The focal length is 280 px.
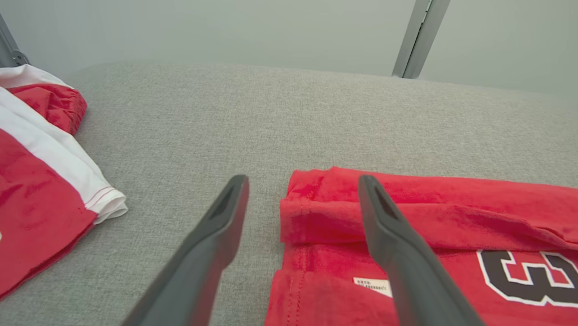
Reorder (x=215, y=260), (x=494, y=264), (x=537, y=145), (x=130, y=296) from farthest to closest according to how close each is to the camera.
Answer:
(x=537, y=145), (x=494, y=264), (x=130, y=296), (x=215, y=260)

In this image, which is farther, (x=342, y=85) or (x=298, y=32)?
(x=298, y=32)

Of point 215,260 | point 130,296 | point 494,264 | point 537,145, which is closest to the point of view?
point 215,260

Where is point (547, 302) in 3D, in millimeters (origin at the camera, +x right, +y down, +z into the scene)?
(171, 92, 171)

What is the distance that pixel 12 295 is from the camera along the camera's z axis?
0.523 feet

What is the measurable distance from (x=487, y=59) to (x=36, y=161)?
0.875 metres

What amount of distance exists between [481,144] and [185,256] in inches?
12.78

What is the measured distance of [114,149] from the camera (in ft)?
0.829

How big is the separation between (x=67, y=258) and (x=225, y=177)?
121mm

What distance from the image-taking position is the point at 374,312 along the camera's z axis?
0.144 m

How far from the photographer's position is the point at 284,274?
0.160 metres

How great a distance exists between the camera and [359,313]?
0.144m

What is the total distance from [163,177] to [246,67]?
0.241 metres

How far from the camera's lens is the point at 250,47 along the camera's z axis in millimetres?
678

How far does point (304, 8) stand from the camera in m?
0.615

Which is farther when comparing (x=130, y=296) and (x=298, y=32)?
(x=298, y=32)

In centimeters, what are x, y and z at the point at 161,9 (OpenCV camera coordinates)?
(-28.7, -34.6, 62.0)

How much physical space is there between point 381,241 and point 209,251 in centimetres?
4.9

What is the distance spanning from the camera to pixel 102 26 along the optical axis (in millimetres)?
644

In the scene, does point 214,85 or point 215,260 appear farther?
point 214,85

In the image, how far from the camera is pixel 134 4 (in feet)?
2.010

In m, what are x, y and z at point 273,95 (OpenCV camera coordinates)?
(-0.019, -0.083, 0.339)

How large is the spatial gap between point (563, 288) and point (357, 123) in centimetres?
21.4
